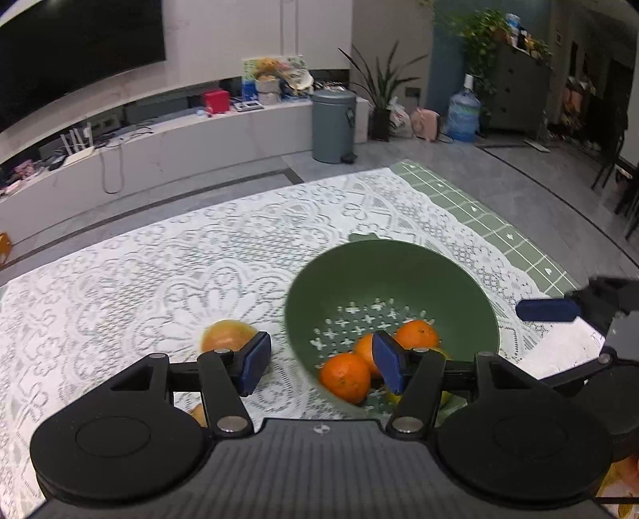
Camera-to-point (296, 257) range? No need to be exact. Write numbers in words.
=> forty-two centimetres
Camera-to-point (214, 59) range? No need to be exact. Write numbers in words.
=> one hundred thirty-five centimetres
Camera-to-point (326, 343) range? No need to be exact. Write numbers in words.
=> thirty-two centimetres
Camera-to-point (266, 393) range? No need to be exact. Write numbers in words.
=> twenty-eight centimetres
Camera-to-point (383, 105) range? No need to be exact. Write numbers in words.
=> one hundred eighty-two centimetres
